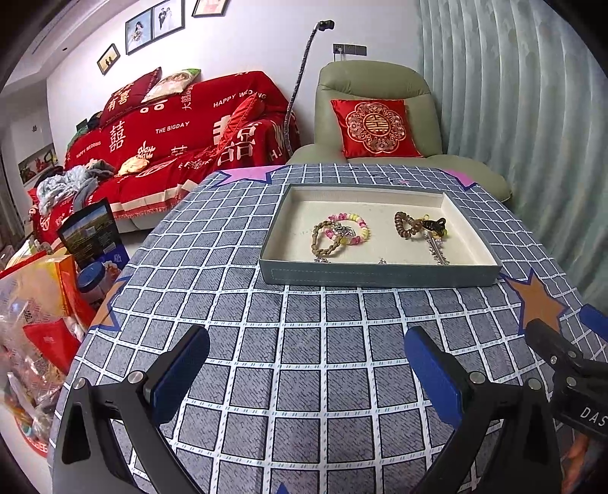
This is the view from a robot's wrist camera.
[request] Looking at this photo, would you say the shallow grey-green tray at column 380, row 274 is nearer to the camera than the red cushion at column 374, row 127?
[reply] yes
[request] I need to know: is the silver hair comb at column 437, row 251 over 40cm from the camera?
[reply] no
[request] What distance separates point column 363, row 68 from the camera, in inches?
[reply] Depth: 40.6in.
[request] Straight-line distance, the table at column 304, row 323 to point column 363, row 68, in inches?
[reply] They're about 59.2in apart.
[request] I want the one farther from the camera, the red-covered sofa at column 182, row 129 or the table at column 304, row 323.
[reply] The red-covered sofa is the farther one.
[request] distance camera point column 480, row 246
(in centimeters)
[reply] Point column 480, row 246 sits about 26.0cm away.
